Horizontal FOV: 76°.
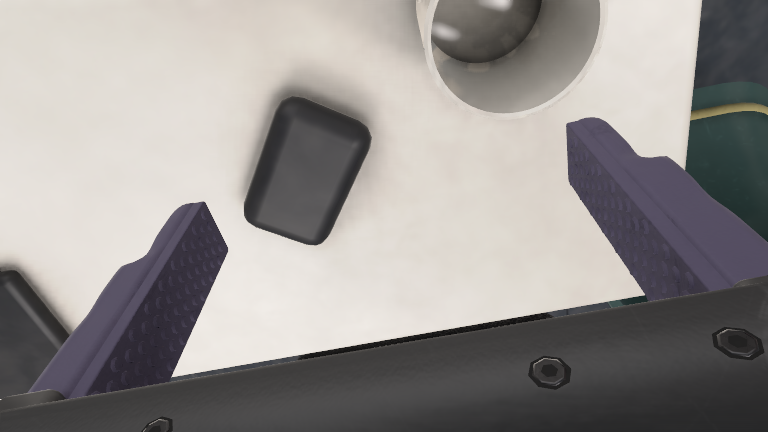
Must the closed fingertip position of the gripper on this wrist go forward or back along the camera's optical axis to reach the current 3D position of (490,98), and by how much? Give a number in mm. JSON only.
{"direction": "forward", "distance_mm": 118}

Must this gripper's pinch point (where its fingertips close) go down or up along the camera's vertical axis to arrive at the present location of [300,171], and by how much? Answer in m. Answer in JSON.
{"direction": "up", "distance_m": 0.023}

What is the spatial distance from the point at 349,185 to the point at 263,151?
6.5 cm

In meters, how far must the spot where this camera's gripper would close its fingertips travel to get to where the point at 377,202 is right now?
0.238

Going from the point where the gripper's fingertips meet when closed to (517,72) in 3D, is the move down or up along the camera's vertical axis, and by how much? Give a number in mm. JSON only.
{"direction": "up", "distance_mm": 78}

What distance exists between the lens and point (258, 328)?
46.3cm

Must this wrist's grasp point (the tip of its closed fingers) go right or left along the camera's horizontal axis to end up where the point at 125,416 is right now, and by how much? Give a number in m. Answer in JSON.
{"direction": "left", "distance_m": 0.036}

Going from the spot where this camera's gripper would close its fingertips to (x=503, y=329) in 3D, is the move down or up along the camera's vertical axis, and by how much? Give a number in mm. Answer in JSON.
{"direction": "down", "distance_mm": 23}

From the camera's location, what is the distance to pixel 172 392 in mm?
69

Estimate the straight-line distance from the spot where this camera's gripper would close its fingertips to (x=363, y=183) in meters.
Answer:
0.230

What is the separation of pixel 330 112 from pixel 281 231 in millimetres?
99

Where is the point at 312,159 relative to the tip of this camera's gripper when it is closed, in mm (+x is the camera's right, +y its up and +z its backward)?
(-49, 31, -185)

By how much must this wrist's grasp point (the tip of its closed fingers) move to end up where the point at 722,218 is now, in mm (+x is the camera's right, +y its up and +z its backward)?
(63, -8, 62)

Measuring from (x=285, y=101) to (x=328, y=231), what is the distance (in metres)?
0.104

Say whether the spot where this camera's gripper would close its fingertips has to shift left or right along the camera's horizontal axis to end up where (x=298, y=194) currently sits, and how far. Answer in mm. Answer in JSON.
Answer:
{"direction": "left", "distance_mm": 61}

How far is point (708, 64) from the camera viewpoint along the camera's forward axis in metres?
1.079

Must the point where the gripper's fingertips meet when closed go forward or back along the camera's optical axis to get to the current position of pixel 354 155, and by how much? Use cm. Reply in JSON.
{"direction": "forward", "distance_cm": 18.5}

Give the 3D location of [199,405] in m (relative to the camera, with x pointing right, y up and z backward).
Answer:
(-0.025, -0.025, -0.066)

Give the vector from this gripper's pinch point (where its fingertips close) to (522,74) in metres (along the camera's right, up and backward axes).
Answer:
(0.081, 0.075, -0.136)

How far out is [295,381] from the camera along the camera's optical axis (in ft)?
0.214
